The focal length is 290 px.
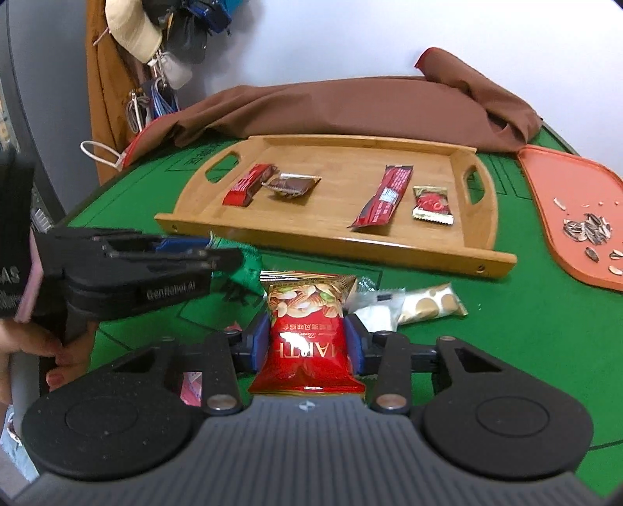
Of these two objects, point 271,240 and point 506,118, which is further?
point 506,118

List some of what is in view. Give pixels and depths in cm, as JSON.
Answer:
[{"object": "gold-spotted biscuit sachet", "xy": [431, 306], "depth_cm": 19.9}, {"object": "white sachet", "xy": [376, 316], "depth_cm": 18.9}, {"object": "green felt bench", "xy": [507, 332], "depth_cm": 18.4}]

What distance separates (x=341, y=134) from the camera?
0.480 m

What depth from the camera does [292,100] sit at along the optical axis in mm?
501

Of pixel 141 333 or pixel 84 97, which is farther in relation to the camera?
pixel 84 97

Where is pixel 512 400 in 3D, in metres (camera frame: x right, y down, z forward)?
(0.046, 0.034, 0.049)

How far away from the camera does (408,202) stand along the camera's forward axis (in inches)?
12.07

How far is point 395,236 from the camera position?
267 mm

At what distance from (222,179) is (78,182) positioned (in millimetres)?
1029

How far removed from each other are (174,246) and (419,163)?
1.086 ft

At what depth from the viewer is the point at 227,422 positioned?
5.0 centimetres

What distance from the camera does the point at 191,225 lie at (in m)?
0.299

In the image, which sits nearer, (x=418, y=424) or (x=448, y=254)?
(x=418, y=424)

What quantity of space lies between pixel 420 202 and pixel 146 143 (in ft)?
1.853

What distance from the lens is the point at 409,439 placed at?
45 millimetres

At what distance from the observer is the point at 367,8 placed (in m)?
0.688

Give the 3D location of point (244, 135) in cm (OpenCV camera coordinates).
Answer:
(-13.8, -24.3, 55.7)

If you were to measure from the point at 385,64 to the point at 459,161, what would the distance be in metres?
0.686
